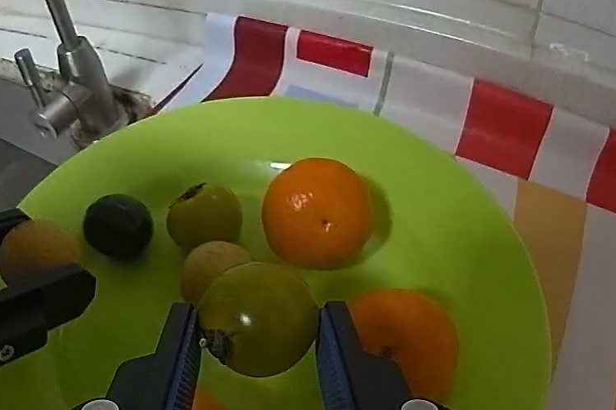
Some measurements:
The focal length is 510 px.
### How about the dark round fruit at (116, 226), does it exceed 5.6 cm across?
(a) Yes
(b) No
b

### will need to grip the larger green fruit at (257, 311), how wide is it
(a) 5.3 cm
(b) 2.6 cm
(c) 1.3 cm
b

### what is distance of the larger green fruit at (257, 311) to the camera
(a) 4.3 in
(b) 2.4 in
a

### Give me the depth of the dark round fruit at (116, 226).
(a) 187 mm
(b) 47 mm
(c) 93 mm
a

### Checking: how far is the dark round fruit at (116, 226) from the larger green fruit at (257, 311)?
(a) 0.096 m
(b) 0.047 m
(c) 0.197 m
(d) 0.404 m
a

